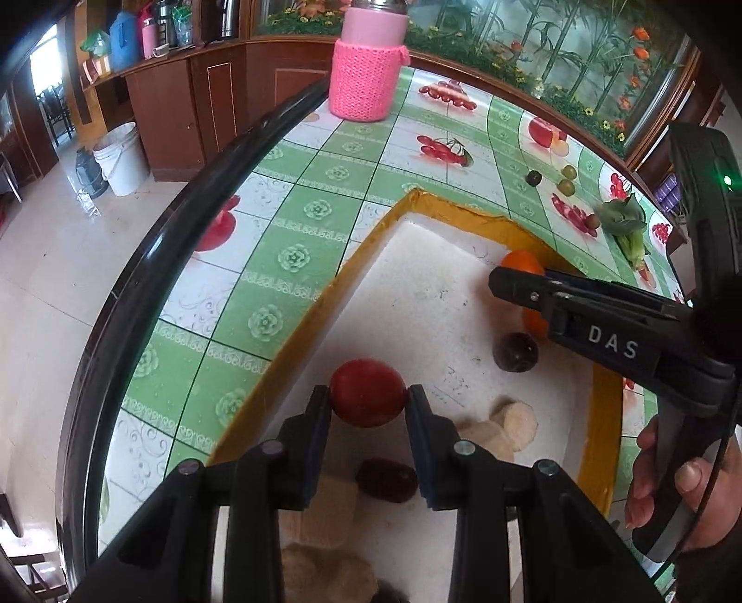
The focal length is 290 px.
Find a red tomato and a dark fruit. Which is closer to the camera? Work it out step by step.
Red tomato: at (367, 390), depth ~ 10.3 cm
Dark fruit: at (516, 350), depth ~ 15.2 cm
Compare the depths: 10.3 < 15.2
Closer: red tomato
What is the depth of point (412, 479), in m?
0.115
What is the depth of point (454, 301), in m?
0.180
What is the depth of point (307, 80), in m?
0.815
